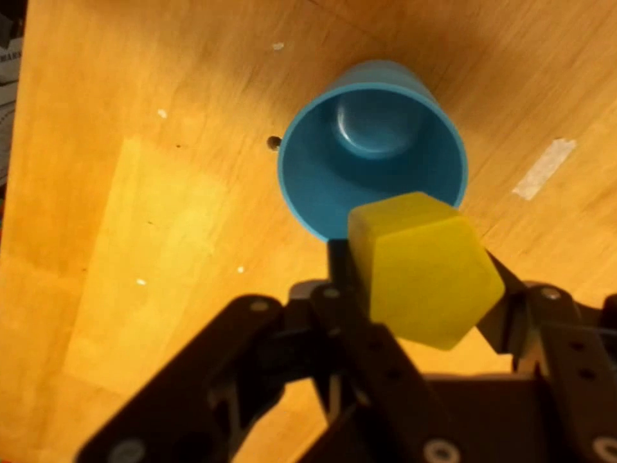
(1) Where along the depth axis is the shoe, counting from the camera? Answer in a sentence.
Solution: I can't answer that: there isn't a shoe in the photo.
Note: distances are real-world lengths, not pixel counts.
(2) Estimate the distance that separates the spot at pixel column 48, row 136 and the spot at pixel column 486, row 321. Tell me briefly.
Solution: Approximately 301mm.
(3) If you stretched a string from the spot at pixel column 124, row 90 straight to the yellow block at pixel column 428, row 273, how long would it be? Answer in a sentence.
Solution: It's about 240mm.
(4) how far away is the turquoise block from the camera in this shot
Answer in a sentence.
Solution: I can't find the turquoise block in this picture.
